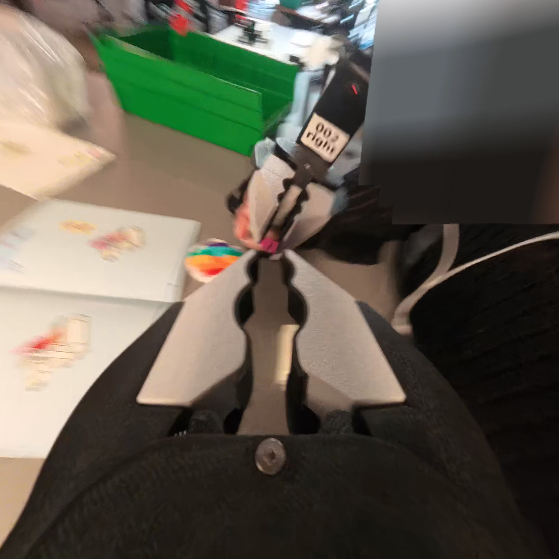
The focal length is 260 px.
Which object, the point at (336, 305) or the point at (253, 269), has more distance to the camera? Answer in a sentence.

Ranking the point at (336, 305) and the point at (253, 269) by depth, the farther comes out as the point at (253, 269).

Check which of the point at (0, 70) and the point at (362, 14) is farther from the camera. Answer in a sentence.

Depth comparison of the point at (0, 70) and the point at (362, 14): the farther is the point at (362, 14).

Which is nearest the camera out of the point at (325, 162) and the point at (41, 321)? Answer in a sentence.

Between the point at (325, 162) and the point at (41, 321), the lens is nearest to the point at (41, 321).

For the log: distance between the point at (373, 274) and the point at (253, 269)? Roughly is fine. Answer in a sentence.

The Euclidean distance from the point at (373, 274) to the point at (253, 269) measures 10 in.

